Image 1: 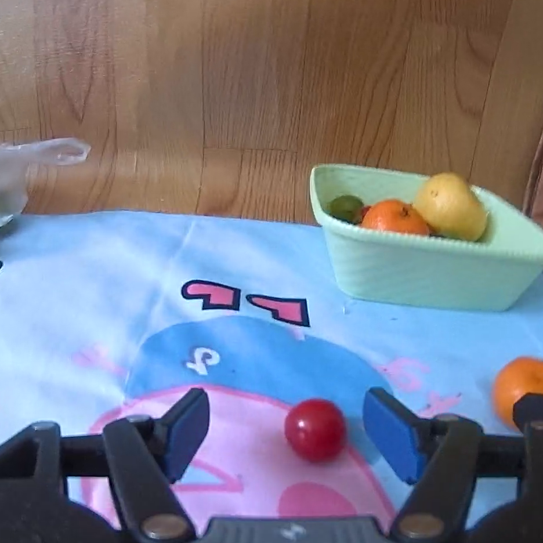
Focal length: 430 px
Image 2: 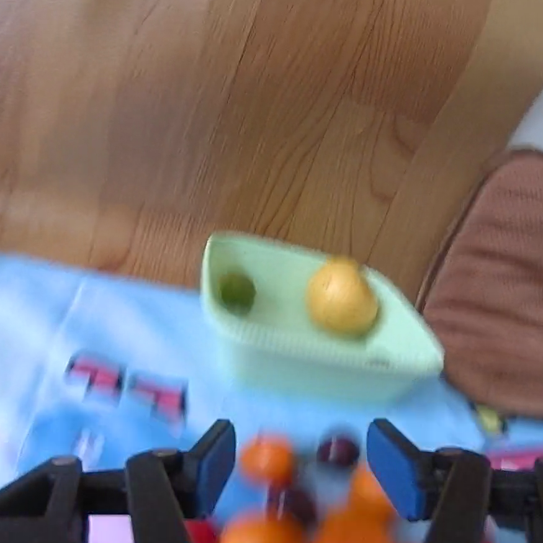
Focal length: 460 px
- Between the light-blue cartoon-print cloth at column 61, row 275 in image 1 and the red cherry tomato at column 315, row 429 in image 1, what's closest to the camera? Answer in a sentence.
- When the light-blue cartoon-print cloth at column 61, row 275 in image 1 and the red cherry tomato at column 315, row 429 in image 1 are compared by distance to the camera, the closer is the red cherry tomato.
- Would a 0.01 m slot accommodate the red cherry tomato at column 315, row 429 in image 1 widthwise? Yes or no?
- no
